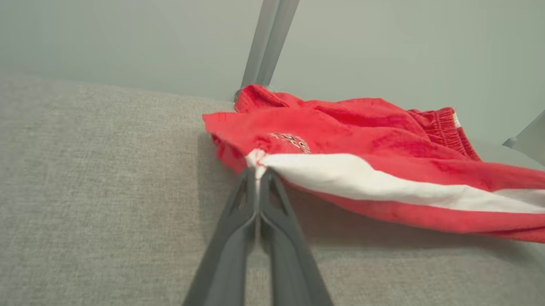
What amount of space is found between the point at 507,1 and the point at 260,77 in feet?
1.90

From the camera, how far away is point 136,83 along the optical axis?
0.53 m

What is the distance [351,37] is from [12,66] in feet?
2.21

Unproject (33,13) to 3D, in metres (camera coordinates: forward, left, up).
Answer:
(0.400, 0.396, 0.235)

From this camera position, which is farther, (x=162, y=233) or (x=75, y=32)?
(x=75, y=32)

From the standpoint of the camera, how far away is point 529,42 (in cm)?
71.2

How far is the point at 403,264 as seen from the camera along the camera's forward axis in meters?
0.19

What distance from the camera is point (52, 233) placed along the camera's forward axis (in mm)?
121

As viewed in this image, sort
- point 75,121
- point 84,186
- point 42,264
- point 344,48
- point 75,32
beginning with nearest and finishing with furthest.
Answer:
point 42,264, point 84,186, point 75,121, point 75,32, point 344,48

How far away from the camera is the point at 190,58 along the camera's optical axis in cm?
52.2

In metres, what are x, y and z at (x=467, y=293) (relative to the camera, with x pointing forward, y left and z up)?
(0.186, -0.134, -0.097)

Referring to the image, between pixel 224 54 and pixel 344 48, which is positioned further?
pixel 344 48

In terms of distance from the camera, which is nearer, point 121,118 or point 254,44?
point 121,118

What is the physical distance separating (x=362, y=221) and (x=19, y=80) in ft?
1.01

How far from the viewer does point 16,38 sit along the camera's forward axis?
1.362ft

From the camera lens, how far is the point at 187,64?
1.732 feet

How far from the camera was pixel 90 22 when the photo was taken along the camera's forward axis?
43.4 centimetres

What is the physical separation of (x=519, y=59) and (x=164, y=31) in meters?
0.90

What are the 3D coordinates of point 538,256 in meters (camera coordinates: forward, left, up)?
(0.252, -0.247, -0.097)

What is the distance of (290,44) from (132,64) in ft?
1.06

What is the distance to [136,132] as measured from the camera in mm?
199

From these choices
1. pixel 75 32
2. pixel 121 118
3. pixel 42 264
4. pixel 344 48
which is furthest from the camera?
pixel 344 48

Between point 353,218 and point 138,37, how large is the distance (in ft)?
1.59
